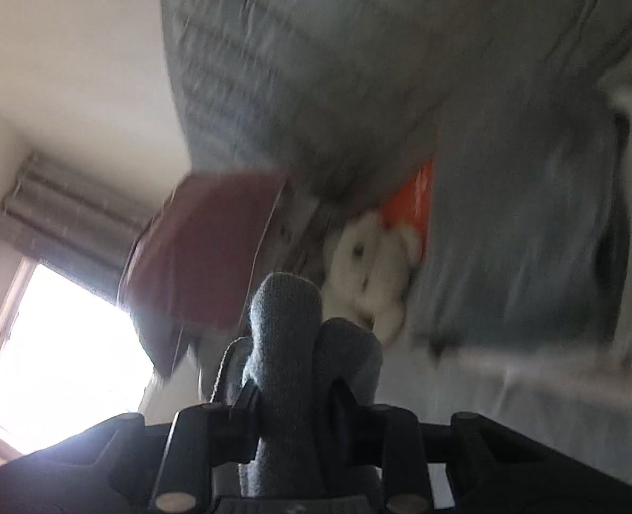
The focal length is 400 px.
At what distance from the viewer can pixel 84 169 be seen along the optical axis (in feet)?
7.521

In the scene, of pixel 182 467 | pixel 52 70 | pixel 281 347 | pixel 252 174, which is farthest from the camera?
pixel 52 70

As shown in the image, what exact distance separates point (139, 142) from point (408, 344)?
1498 millimetres

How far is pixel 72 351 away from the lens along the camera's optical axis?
2.340m

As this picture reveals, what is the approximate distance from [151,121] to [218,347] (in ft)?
3.208

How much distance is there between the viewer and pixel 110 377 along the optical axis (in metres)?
2.380

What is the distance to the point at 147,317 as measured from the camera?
2.071ft

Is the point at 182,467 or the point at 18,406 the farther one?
the point at 18,406

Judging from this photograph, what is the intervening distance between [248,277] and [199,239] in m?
0.106

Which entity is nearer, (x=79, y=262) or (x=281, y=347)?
(x=281, y=347)

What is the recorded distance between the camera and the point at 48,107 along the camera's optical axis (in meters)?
1.503

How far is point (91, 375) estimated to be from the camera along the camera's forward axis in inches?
92.29

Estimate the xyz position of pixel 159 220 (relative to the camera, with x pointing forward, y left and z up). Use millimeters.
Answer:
(704, 293, 72)

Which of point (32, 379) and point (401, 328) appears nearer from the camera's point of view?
point (401, 328)

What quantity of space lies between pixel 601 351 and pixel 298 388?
141mm

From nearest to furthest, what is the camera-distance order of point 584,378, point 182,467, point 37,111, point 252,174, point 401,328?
point 182,467, point 584,378, point 401,328, point 252,174, point 37,111

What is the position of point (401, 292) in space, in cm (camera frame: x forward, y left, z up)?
(53.2, -11.8, -4.7)

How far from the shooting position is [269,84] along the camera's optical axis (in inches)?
28.16

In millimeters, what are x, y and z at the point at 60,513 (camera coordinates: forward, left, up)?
(43, 41, -40)

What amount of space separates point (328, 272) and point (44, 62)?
1.345 m

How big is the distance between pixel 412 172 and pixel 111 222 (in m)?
2.294

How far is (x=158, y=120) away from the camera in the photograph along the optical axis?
1.254 meters

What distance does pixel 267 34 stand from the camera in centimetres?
59.2
